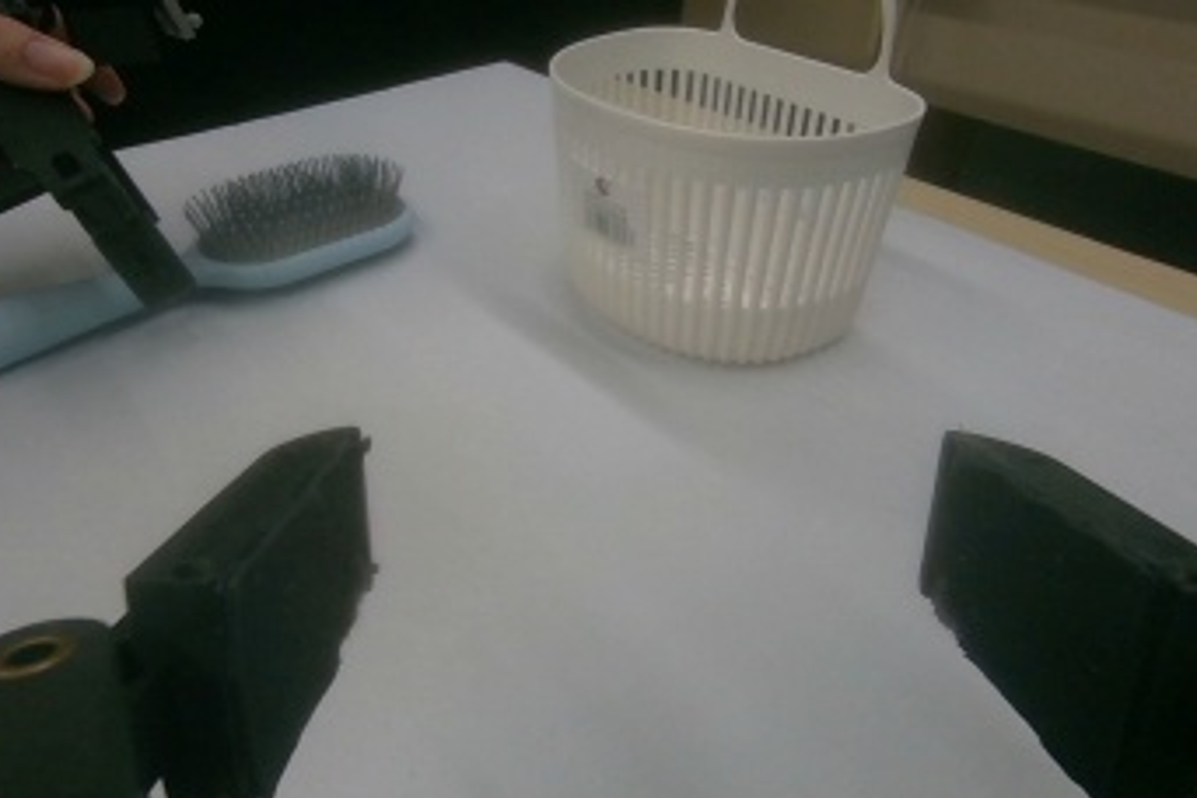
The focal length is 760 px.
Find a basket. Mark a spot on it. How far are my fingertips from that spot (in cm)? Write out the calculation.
Where the fingertips would meet: at (637, 463), depth ≈ 11.2 cm
Basket: at (726, 225), depth ≈ 30.4 cm
Forward = object depth - fingertip depth = 30.4 - 11.2 = 19.2 cm
Right of the fingertips ≈ 5.1 cm
Down from the fingertips ≈ -8.4 cm
Distance = √(forward² + right² + down²) = √(19.2² + 5.1² + (-8.4)²) = 21.6 cm
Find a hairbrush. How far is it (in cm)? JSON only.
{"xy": [292, 218], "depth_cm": 40.4}
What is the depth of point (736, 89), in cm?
38.4
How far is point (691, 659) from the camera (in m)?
0.233
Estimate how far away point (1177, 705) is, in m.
0.068
